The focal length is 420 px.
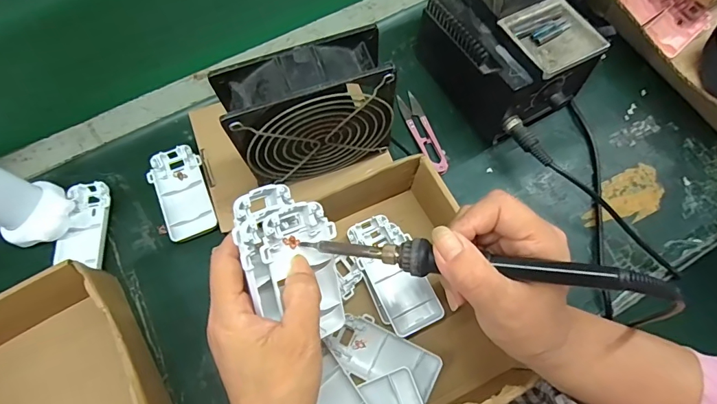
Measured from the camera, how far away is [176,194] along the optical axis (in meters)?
0.414

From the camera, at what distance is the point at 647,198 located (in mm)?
427

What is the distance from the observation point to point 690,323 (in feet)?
4.121

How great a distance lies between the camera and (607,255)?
0.406 meters

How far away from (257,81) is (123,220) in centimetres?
23.2

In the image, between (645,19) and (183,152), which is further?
(645,19)

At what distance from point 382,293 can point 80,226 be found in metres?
0.294

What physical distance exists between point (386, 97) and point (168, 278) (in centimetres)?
26.2

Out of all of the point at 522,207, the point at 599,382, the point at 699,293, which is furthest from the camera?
the point at 699,293

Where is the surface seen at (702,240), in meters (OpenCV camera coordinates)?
(0.341, 0.038, 0.415)

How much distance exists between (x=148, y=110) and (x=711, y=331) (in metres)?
1.551

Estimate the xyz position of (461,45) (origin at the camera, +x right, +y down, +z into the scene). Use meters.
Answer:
(0.098, -0.149, 0.398)

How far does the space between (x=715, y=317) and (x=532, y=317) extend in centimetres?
138.3

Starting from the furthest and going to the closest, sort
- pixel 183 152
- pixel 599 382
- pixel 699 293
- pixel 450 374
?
pixel 699 293 > pixel 183 152 > pixel 450 374 > pixel 599 382

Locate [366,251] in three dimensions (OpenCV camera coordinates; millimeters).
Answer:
(5, 31, 263)

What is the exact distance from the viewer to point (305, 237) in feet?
0.918

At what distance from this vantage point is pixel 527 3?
0.370m

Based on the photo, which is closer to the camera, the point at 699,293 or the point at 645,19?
the point at 645,19

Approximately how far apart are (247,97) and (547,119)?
34.3cm

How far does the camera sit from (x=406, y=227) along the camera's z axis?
41.0 cm

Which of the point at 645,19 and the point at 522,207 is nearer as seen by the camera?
the point at 522,207

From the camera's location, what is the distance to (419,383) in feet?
1.174

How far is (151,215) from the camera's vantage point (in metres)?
0.409
